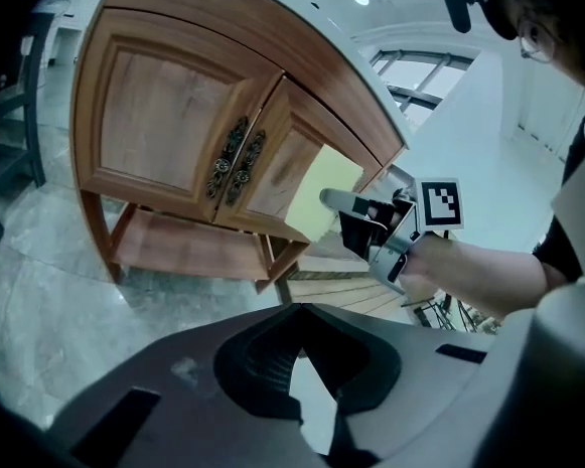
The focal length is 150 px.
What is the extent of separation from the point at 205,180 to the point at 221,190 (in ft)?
0.100

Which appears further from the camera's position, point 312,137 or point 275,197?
point 275,197

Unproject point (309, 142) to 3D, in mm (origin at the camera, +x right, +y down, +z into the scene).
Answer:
(28, -153, 229)

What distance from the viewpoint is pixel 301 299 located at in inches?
25.98

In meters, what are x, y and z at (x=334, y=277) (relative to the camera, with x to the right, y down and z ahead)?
(0.246, 0.255, 0.855)

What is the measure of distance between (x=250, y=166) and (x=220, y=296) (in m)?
0.527

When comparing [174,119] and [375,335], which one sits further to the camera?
[174,119]

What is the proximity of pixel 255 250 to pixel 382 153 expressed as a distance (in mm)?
564

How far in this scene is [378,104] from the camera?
0.187 meters

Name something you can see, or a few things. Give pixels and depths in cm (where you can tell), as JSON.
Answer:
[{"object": "cloth", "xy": [315, 194], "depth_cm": 23.2}, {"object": "low shelf", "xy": [173, 251], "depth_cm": 42.8}, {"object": "wooden cabinet", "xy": [164, 124]}]

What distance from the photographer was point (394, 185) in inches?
74.51

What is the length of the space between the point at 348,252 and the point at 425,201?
960 millimetres

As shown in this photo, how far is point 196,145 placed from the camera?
0.181 meters

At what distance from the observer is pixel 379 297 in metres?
1.086

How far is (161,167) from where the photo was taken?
0.184 m

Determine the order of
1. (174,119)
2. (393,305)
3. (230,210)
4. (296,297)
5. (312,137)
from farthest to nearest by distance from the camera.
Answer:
(393,305)
(296,297)
(230,210)
(312,137)
(174,119)

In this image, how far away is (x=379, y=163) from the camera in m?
0.290

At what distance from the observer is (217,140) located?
0.597 feet
